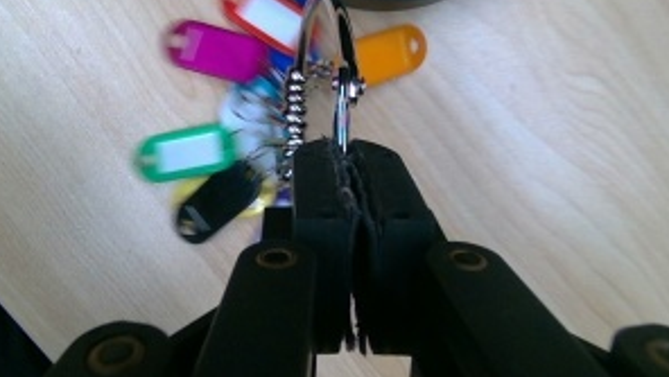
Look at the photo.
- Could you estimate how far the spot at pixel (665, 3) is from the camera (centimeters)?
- About 23.6cm.
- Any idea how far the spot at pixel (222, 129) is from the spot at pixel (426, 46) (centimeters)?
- About 9.9cm.
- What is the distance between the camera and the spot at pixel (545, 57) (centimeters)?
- About 23.4cm.
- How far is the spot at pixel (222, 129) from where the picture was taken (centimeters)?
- About 21.8cm.
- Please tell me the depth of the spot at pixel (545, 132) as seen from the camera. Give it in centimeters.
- About 24.1cm.
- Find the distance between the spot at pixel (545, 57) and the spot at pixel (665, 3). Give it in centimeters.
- About 6.2cm.
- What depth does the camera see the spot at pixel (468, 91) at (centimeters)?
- About 23.3cm.
